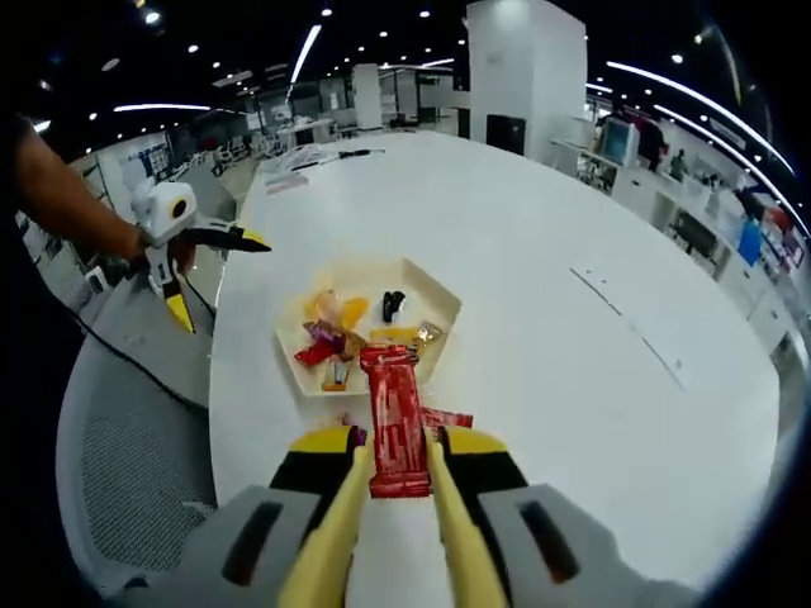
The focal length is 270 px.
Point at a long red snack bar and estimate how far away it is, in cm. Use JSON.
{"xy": [392, 418], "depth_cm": 13.7}
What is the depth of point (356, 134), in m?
4.865
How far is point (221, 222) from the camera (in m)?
0.307
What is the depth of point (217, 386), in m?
0.268
